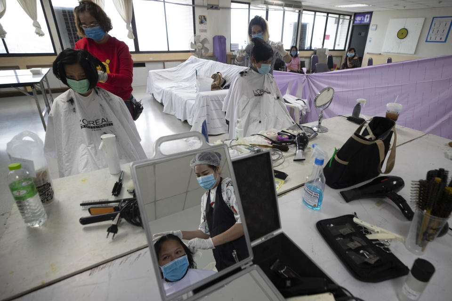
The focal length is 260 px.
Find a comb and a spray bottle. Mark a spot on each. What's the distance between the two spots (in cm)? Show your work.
Comb: pixel (101, 202), depth ≈ 89.2 cm
Spray bottle: pixel (315, 180), depth ≈ 92.6 cm
Difference across the image ≈ 74.6 cm
Depth difference = 92.6 - 89.2 = 3.4 cm
Straight-line distance = √(difference across the image² + depth difference²) = √(74.6² + 3.4²) = 74.7 cm
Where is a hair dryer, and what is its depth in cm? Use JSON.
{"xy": [380, 191], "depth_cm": 94.5}
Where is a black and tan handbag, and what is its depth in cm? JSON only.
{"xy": [363, 154], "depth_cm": 97.3}
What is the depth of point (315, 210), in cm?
89.3
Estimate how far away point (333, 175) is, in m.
1.009
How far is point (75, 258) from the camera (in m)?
0.727
